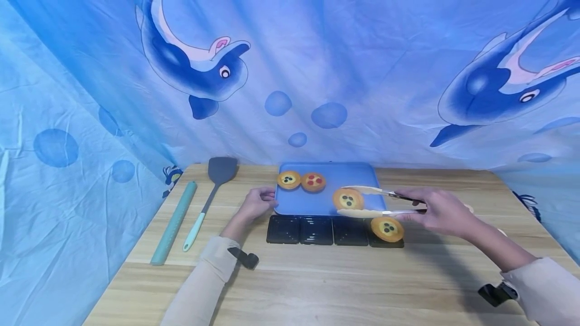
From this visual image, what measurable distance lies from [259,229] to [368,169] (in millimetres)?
392

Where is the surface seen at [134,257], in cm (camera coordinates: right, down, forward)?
(-37.3, 24.6, 49.0)

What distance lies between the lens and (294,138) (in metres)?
0.617

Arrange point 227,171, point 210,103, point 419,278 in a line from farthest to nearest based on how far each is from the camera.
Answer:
point 227,171
point 210,103
point 419,278

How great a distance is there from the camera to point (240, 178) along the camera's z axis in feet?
2.213

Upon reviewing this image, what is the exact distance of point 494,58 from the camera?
350 mm

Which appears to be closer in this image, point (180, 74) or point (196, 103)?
point (180, 74)

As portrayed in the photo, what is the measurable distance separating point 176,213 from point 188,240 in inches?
3.86

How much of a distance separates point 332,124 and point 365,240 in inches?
13.10

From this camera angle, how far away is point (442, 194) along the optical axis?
377 millimetres

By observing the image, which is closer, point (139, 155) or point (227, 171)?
point (139, 155)

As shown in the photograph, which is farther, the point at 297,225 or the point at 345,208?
the point at 297,225

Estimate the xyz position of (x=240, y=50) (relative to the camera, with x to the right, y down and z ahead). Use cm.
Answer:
(-10.9, -25.1, 42.2)

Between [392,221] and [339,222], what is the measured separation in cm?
12.5

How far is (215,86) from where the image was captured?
0.480 metres

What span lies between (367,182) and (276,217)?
29.7 cm

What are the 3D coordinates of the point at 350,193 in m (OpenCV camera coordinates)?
(0.131, 0.080, 0.493)

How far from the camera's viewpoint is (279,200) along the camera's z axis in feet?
1.969

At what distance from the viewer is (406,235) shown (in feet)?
1.698

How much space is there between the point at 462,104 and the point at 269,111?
1.369ft

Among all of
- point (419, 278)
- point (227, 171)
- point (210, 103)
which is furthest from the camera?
point (227, 171)

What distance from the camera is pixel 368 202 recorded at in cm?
59.4

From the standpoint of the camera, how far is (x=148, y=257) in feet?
1.600
